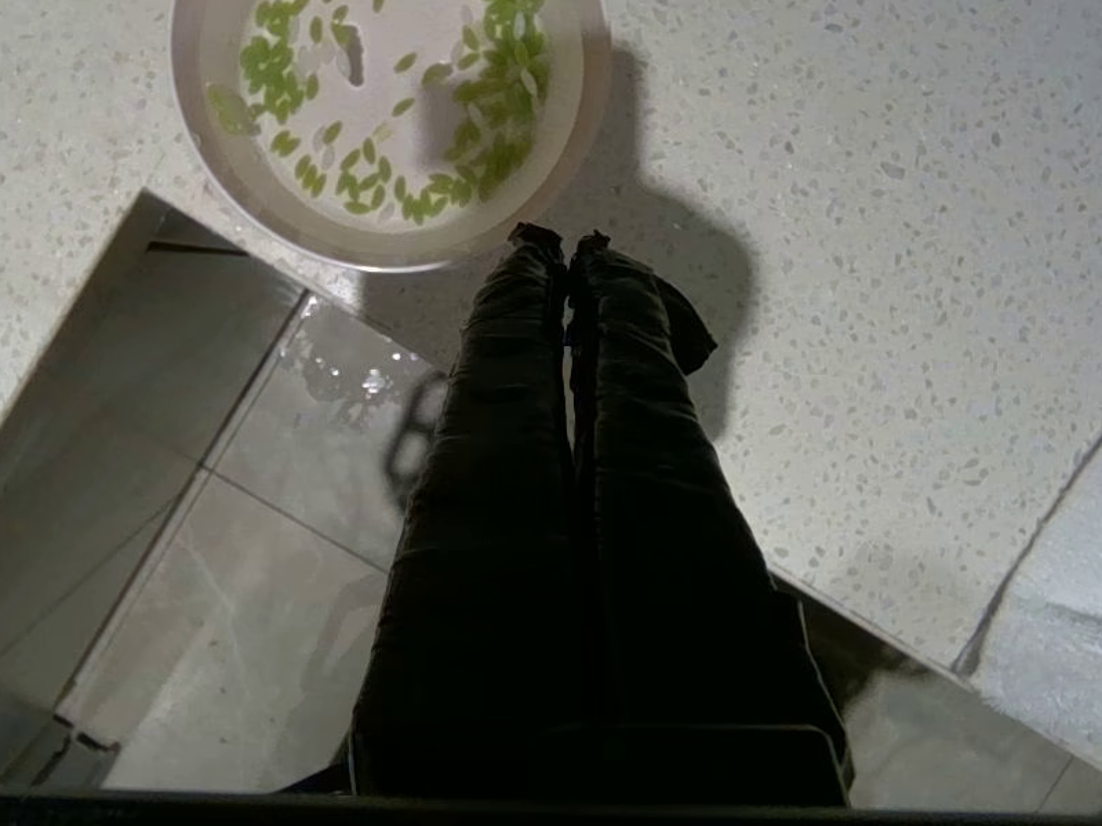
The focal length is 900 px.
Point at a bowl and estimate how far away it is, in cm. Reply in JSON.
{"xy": [393, 44], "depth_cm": 27.4}
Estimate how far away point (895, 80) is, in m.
0.297
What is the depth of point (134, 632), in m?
1.261
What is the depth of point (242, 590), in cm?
126.3
